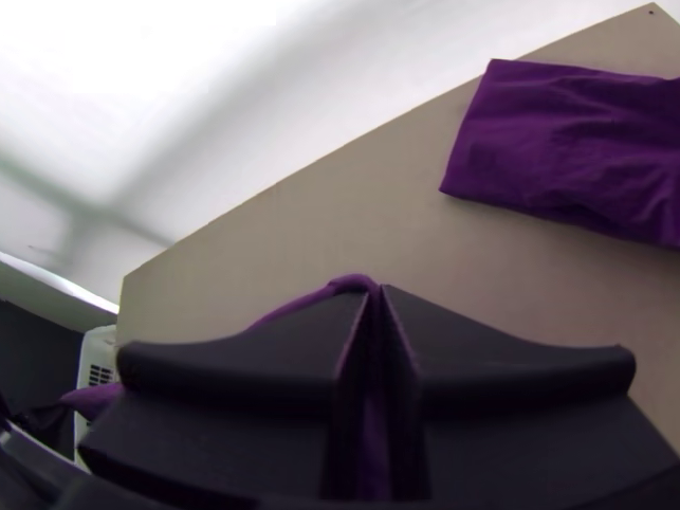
depth at pixel (388, 85): 49.5 centimeters
depth at pixel (165, 5): 34.5 centimeters
depth at pixel (258, 89): 48.8 centimeters
depth at pixel (380, 204): 41.1 centimeters
depth at pixel (515, 235): 30.2 centimeters
depth at pixel (354, 116): 55.1 centimeters
pixel (508, 200) distance to camera: 29.7 centimeters
pixel (388, 85) / pixel (258, 89) distance: 19.6 centimeters
